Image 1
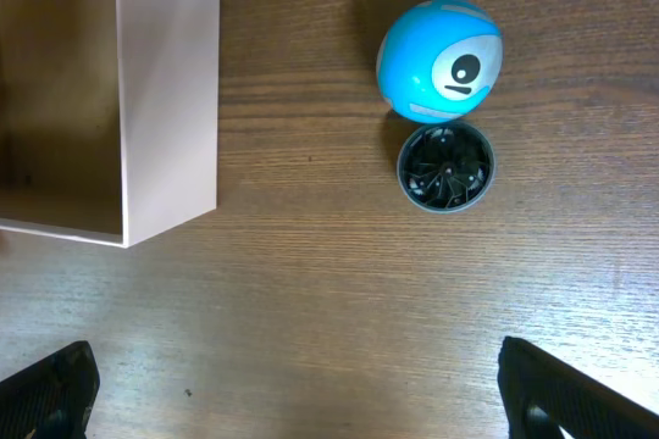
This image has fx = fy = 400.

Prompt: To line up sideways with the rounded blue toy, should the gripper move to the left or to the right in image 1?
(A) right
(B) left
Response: (A)

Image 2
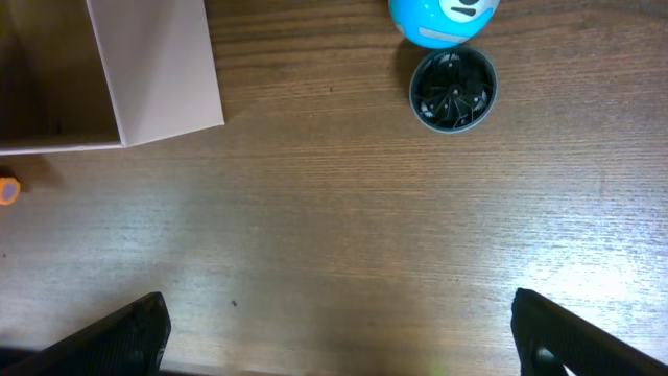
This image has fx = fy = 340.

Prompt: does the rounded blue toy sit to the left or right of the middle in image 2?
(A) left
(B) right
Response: (B)

